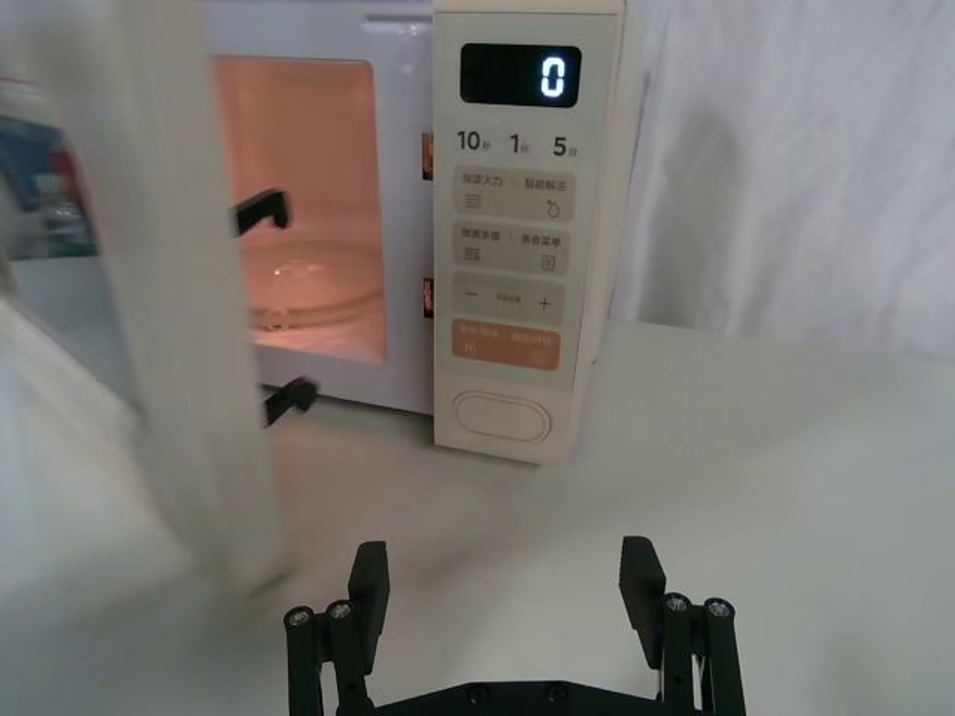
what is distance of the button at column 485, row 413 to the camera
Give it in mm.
I'd estimate 340 millimetres.
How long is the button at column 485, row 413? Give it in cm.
Around 5.6 centimetres long.
